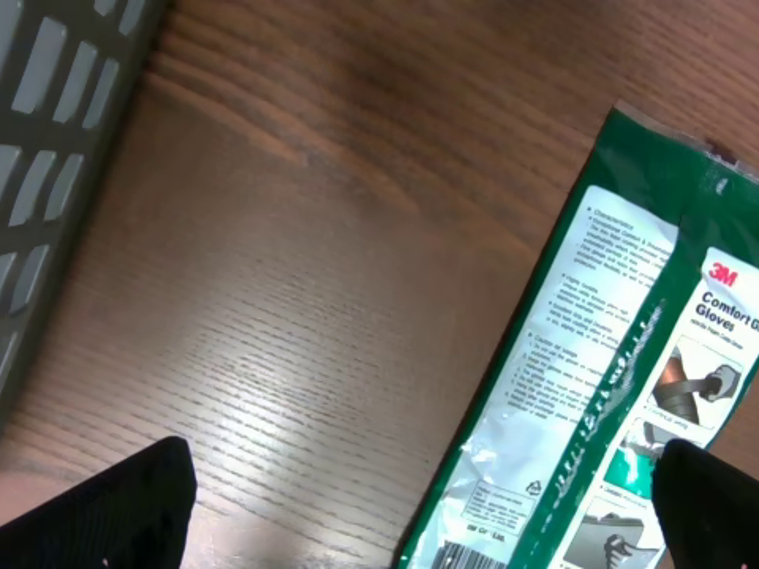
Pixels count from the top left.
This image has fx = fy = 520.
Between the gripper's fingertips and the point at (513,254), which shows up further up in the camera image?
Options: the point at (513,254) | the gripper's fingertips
the point at (513,254)

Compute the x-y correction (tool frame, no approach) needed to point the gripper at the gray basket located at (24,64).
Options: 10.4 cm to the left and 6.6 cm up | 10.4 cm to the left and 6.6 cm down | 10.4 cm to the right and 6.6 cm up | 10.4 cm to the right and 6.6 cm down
10.4 cm to the left and 6.6 cm up

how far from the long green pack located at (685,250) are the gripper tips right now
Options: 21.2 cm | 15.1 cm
21.2 cm

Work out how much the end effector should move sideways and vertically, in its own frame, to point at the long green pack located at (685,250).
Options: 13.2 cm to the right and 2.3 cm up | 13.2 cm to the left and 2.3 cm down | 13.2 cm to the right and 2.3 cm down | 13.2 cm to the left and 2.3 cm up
13.2 cm to the right and 2.3 cm down

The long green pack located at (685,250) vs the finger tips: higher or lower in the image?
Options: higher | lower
higher

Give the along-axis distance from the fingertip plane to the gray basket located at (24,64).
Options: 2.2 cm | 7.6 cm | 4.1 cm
7.6 cm

